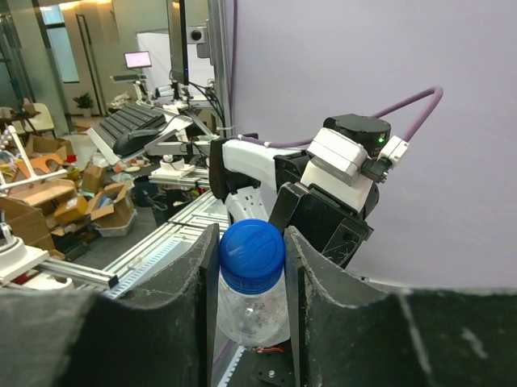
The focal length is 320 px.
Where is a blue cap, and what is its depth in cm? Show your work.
Location: (252, 247)
Edges: (252, 219), (252, 293)
Size in pixels = 293 - 219 = 74 px
Real size: about 3.3 cm
Distance = focal length * real size / size in pixels = 320 * 3.3 / 74 = 14.3 cm
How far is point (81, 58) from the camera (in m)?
4.757
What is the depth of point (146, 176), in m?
3.213
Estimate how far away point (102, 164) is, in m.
3.128
